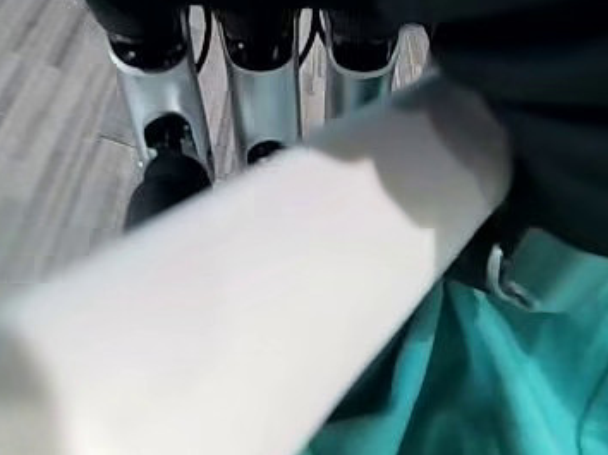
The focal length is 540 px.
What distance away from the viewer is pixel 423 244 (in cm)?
8.4

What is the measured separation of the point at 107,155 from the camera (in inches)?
35.89

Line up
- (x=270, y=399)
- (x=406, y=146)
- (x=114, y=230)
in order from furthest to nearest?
(x=114, y=230) → (x=406, y=146) → (x=270, y=399)

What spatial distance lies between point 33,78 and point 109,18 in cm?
96.3

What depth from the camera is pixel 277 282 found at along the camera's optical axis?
0.065 metres

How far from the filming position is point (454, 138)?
3.50 inches

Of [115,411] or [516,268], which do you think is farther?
[516,268]

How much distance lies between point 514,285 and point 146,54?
0.089m

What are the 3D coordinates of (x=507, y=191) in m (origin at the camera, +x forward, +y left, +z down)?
(0.095, -0.037, -0.006)

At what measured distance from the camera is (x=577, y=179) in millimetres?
70

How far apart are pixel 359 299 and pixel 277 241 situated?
0.51 inches

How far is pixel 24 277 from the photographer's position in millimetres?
755

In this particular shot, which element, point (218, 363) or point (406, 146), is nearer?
point (218, 363)

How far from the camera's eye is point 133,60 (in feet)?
0.379

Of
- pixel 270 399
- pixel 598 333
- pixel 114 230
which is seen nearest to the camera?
pixel 270 399

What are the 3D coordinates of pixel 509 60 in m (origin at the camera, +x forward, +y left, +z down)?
(0.061, -0.024, -0.019)

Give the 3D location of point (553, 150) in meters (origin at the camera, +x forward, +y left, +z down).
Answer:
(0.068, -0.032, -0.010)

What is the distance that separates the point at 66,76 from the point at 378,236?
1.022 metres

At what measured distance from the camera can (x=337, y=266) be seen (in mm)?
66

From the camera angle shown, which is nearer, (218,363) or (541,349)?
(218,363)

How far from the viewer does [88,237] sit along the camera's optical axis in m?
0.824

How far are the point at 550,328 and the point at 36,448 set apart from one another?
9.6 cm

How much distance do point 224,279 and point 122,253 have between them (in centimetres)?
1.5
